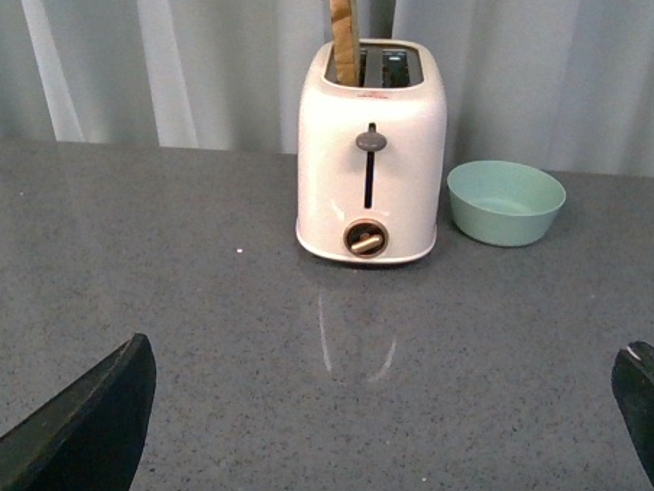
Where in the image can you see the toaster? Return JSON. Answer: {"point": [371, 158]}
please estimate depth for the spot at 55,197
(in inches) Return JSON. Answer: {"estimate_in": 26.3}
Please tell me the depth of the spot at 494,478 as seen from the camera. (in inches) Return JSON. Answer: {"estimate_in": 14.1}
